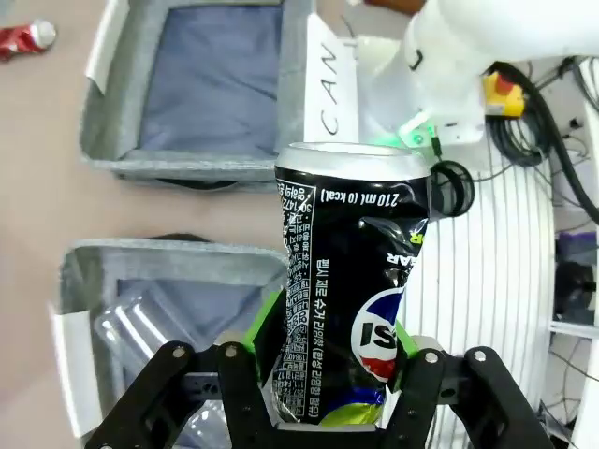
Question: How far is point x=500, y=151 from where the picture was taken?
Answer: About 43.8 cm

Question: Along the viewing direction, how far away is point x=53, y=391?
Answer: About 29.7 cm

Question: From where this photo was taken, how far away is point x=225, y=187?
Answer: About 37.1 cm

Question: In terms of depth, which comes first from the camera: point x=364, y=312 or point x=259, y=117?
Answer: Point x=364, y=312

